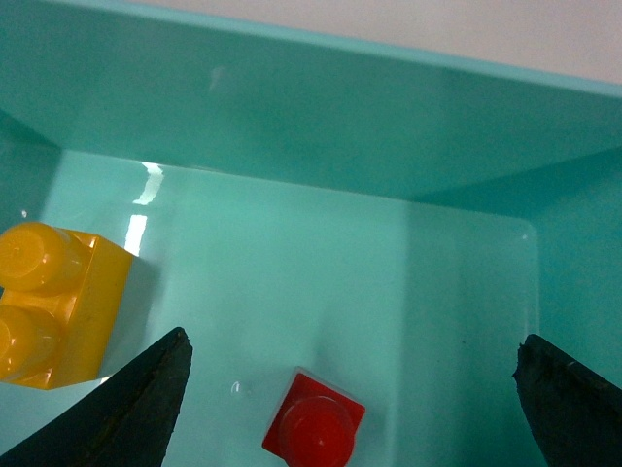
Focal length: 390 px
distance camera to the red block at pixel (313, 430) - 13.1 cm
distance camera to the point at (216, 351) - 18.6 cm
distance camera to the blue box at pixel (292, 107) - 14.2 cm
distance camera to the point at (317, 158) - 17.9 cm
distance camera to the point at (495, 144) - 15.0 cm
